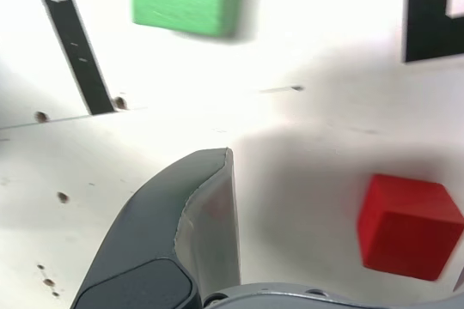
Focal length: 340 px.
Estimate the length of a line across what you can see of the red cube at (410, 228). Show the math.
Actual size: about 5.5 cm
Edges: (401, 275), (420, 180)
Size in the image = sqrt((420 - 401)^2 + (275 - 180)^2) = 97 px
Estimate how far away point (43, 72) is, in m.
0.215
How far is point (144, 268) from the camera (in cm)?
7.3
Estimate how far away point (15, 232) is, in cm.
30.5
